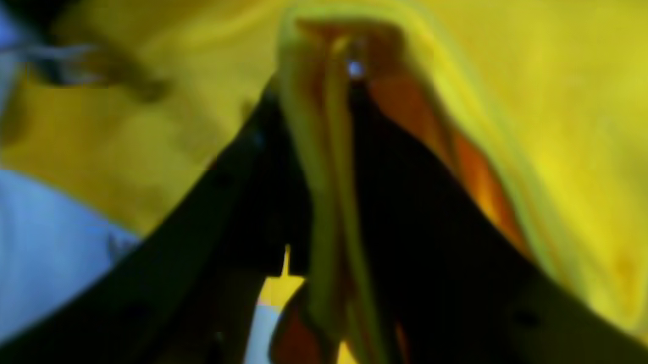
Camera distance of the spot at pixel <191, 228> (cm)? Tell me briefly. Looking through the camera, the spot at pixel <191, 228> is about 7.2 cm away.
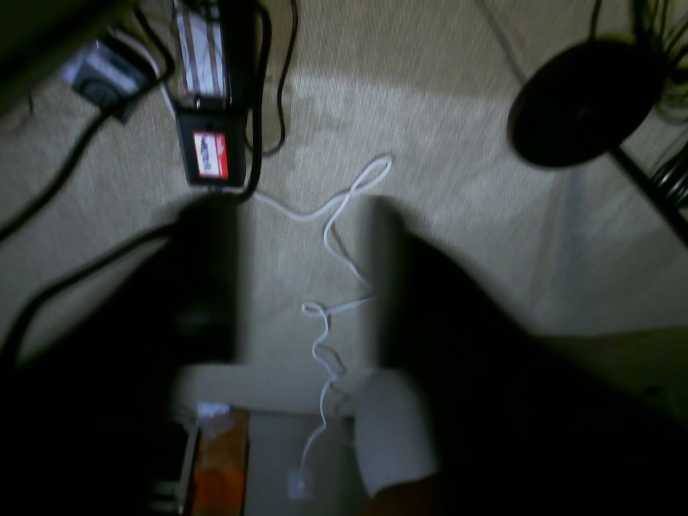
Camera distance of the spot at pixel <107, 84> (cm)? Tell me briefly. Looking through the camera, the spot at pixel <107, 84> is about 60.6 cm away.
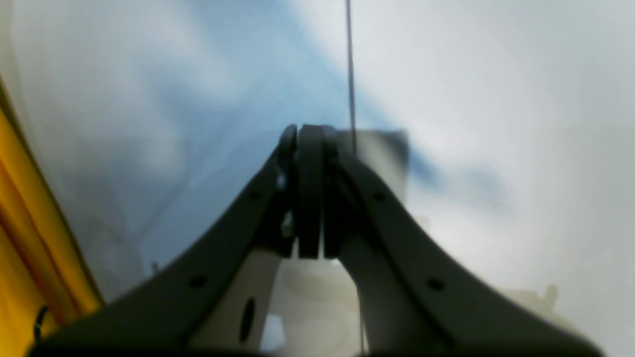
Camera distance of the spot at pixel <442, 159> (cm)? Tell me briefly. Looking through the camera, the spot at pixel <442, 159> is about 12.8 cm away.
